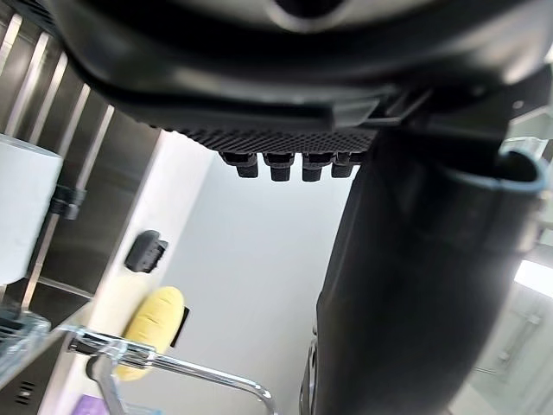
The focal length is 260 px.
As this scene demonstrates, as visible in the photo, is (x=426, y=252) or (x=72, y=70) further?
(x=72, y=70)

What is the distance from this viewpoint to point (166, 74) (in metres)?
0.04

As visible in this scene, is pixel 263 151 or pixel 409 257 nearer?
pixel 409 257

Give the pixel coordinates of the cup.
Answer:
(22,207)

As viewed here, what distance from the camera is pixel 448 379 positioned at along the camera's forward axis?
5.3 cm

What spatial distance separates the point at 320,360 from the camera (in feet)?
0.23

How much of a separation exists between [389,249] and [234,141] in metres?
0.06

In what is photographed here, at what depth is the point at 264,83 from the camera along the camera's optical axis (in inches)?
1.80

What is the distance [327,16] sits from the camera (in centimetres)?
3.8

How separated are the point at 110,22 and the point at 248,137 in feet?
0.13

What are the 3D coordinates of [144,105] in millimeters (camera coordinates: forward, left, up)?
(52, 29, 23)

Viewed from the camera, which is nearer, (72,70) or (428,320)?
(428,320)

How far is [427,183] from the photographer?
0.149ft

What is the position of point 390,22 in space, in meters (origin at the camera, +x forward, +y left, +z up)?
(0.037, -0.015, 0.029)

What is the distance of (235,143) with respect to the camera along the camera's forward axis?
0.08 metres

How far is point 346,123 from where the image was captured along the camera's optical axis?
0.05 meters

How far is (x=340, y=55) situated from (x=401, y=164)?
22 millimetres

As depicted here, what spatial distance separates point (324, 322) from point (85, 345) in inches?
18.79
